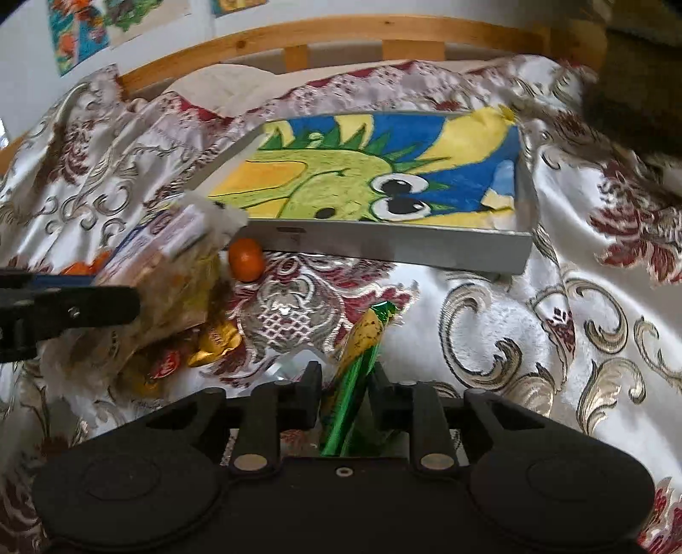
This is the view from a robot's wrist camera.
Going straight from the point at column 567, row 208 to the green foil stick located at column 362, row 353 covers 232 millimeters.
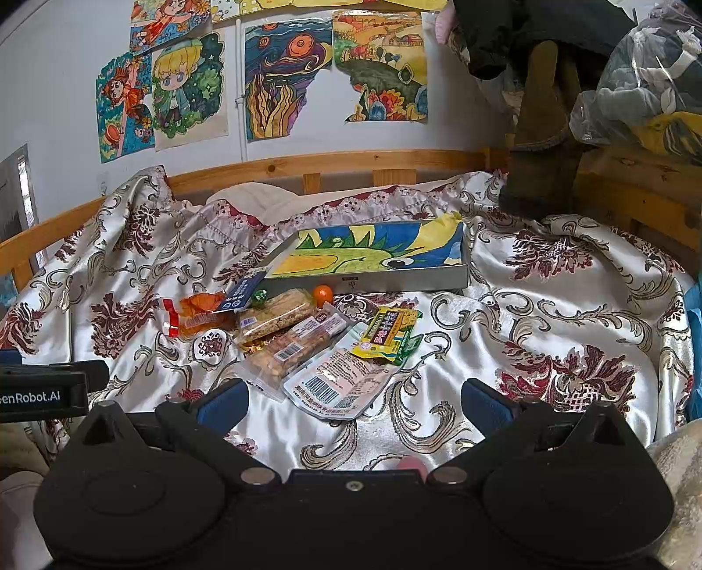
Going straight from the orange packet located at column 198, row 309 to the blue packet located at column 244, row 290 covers 71 millimeters.
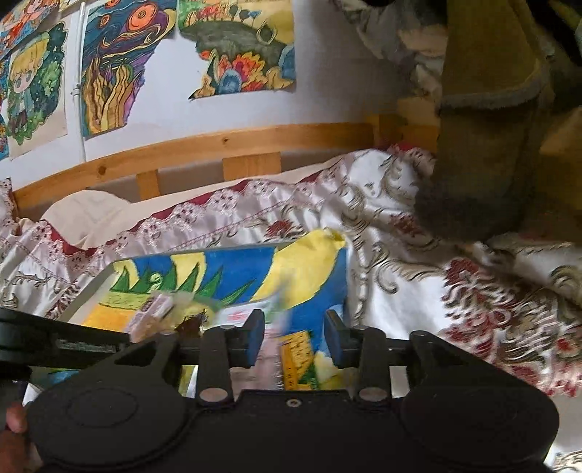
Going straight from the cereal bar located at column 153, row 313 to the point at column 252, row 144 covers 389 millimeters.
